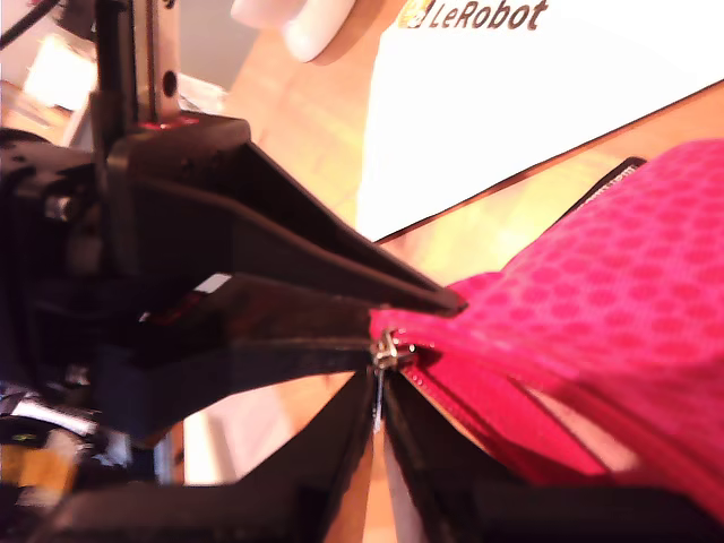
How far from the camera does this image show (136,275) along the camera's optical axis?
11.8 cm

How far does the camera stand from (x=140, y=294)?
13.1 cm

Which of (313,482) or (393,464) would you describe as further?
(393,464)

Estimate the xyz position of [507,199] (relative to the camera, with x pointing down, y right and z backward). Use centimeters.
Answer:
(-3.6, 6.7, -24.8)

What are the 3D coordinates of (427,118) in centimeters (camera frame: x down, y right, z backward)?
(-10.0, 3.7, -32.9)

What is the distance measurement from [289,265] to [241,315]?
0.100 ft

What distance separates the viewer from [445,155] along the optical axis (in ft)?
0.98

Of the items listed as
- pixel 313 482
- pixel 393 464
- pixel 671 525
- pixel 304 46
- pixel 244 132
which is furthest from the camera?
pixel 304 46

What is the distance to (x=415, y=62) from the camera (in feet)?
1.21

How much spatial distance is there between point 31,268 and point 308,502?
98 millimetres

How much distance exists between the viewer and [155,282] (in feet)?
0.43

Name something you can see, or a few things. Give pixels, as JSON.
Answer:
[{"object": "red zipper track", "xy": [475, 396]}]

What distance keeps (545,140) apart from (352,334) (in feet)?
0.53

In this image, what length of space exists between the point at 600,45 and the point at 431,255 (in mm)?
126

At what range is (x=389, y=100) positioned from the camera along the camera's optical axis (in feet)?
1.23

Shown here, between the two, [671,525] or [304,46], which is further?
[304,46]

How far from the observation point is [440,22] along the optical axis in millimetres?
360

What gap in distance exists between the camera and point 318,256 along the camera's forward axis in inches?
4.82
